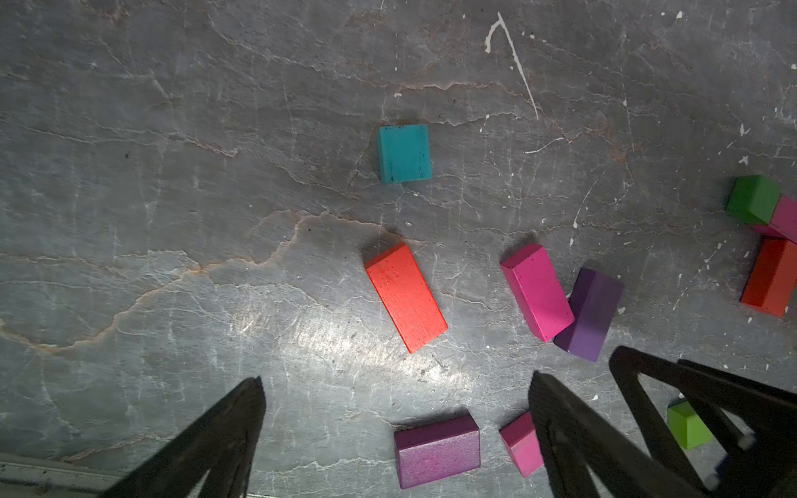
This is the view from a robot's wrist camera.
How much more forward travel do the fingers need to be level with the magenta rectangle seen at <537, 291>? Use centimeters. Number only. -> 9.5
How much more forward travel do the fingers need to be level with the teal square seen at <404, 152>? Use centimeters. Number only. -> 10.6
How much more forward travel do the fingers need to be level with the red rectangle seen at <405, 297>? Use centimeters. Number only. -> 7.7
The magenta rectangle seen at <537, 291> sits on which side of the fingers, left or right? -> right
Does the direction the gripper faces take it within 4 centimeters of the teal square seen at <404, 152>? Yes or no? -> No.
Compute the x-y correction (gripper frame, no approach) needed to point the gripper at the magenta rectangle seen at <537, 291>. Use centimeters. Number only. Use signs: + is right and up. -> 9.7, -3.0
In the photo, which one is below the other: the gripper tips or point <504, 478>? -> Point <504, 478>.
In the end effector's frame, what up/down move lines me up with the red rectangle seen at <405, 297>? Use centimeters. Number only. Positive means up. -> -2.1
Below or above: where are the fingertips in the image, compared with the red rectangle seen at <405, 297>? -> Below.
